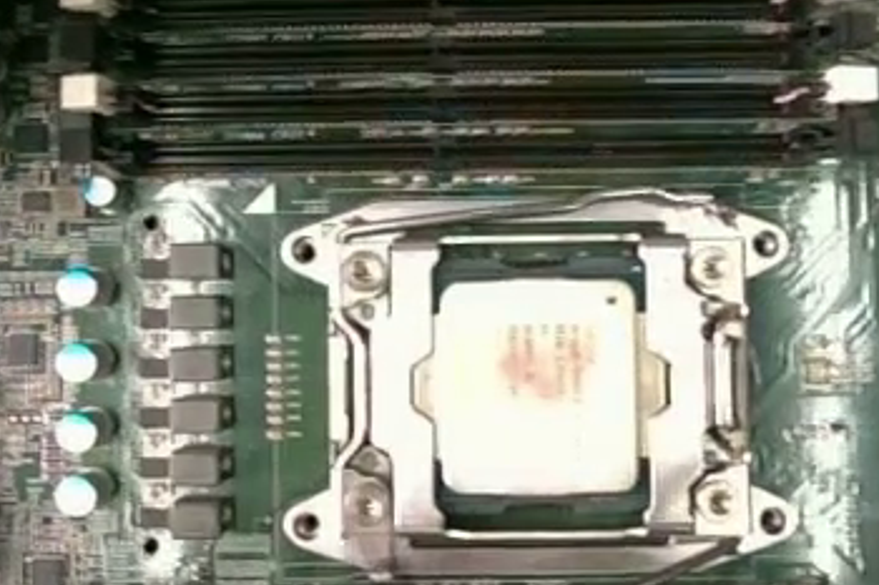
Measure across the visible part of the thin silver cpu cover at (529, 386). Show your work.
Physical size ≈ 8.2 cm
Opposite edges: (333, 397), (745, 376)
Size in pixels = √((745 - 333)² + (397 - 376)²) = 413 px
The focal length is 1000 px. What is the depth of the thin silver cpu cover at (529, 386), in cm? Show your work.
Depth = focal length × physical size / size in pixels = 1000 × 8.2 / 413 = 19.9 cm
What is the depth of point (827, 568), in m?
0.200
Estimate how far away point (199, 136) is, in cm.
20.5
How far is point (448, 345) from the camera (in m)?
0.196
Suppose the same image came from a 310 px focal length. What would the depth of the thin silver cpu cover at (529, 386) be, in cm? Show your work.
Depth = focal length × physical size / size in pixels = 310 × 8.2 / 413 = 6.2 cm
